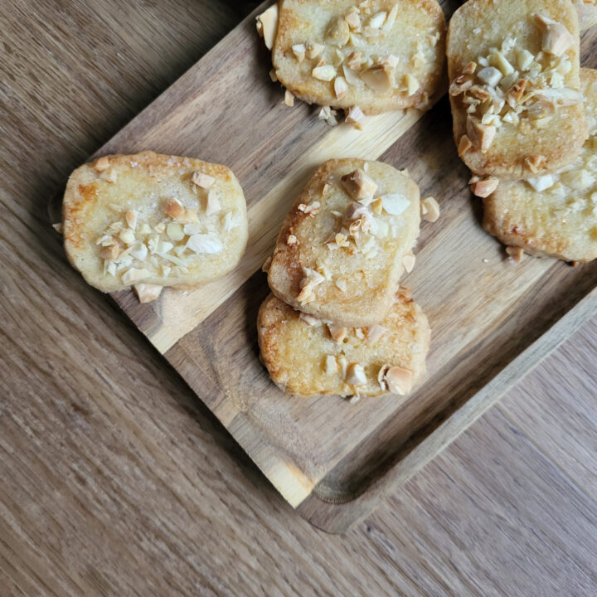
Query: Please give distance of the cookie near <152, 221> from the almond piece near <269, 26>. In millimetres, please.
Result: 73
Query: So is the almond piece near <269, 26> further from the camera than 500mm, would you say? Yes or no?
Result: no
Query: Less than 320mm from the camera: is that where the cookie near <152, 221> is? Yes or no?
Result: yes
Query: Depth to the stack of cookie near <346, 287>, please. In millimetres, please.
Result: 252
